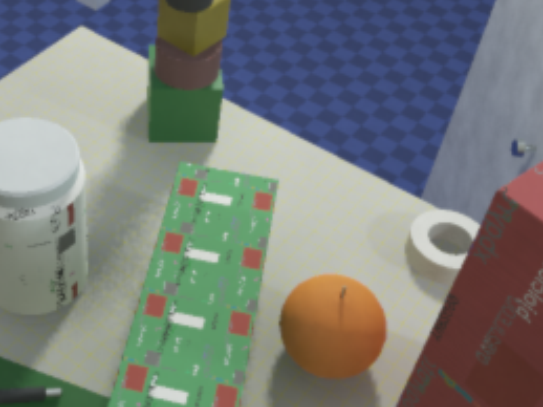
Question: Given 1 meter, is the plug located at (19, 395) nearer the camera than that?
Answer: yep

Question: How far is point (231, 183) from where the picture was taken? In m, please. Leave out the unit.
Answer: 0.589

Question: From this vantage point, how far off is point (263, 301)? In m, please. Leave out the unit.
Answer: 0.610

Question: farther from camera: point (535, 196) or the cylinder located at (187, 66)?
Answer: cylinder located at (187, 66)

